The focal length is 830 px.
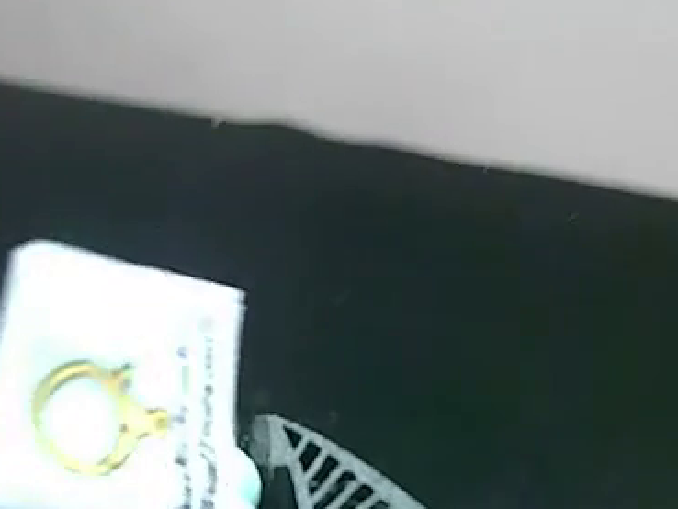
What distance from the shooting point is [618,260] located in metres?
0.45

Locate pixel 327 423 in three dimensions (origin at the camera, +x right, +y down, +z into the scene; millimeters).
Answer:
(-5, 76, 373)

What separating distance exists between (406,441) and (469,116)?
241 mm

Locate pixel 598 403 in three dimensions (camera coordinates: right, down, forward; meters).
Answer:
(0.113, 0.066, 0.374)

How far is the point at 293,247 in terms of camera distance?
0.48 metres

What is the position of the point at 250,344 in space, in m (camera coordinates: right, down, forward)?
(-0.044, 0.045, 0.417)

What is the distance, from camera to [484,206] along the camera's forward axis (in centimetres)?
49.3

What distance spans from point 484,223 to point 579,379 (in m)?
0.12

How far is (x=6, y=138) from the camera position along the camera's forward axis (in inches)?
23.74

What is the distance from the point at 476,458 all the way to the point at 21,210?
33.7 cm

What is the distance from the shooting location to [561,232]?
0.47m

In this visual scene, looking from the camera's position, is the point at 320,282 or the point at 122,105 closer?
the point at 320,282

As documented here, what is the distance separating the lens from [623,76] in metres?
0.47

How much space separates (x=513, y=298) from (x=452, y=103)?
155mm

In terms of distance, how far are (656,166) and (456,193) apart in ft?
0.36

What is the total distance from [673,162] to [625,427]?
18.7 cm

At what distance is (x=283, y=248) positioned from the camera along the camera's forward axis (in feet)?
1.56

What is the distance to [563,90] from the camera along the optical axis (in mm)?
492

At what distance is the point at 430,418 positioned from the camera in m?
0.37

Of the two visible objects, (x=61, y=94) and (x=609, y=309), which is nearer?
(x=609, y=309)

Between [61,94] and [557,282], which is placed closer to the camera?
[557,282]
